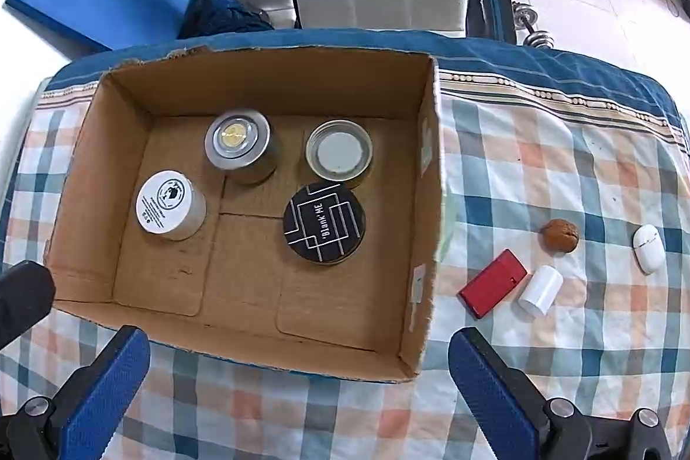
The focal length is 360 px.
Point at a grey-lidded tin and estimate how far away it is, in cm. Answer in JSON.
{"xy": [339, 151], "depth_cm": 33.8}
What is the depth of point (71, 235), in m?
0.31
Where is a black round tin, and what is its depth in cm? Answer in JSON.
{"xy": [324, 222], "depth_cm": 32.3}
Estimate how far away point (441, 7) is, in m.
0.65
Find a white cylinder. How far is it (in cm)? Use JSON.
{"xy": [541, 291], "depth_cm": 28.2}
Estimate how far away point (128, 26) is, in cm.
64.7
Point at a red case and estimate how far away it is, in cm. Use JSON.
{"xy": [492, 282], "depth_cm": 30.9}
